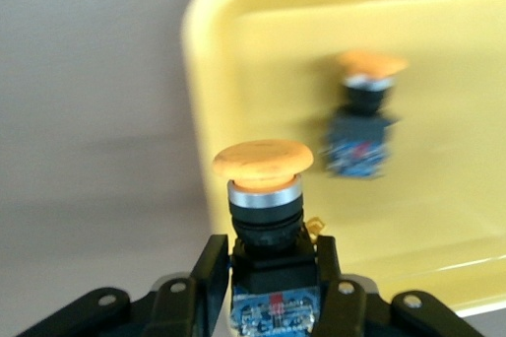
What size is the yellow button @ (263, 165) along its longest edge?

I'd say 3.6 centimeters.

